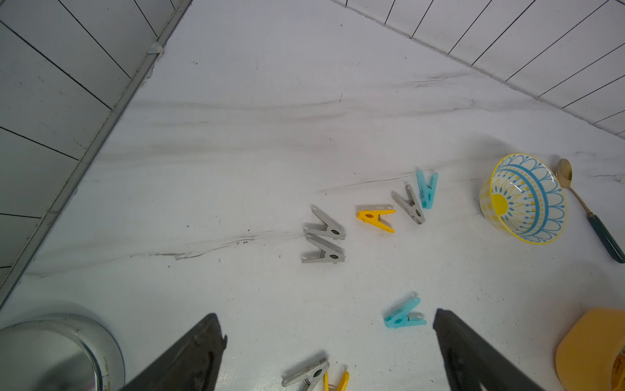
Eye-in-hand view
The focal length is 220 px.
What's the camera's distance to the point at (x=421, y=182)?
A) 53.6 centimetres
B) 33.1 centimetres
=> B
What's the camera's distance to the point at (x=575, y=315)?
A) 33.7 centimetres
B) 10.1 centimetres
C) 18.4 centimetres
=> A
What's the camera's distance to the point at (x=479, y=298)?
A) 45.5 centimetres
B) 31.6 centimetres
=> B
What's the camera's distance to the point at (x=151, y=55)?
A) 15.7 centimetres
B) 34.0 centimetres
=> B
What's the camera's distance to the point at (x=224, y=73)?
A) 59.2 centimetres
B) 31.9 centimetres
C) 17.2 centimetres
D) 109.7 centimetres
=> B
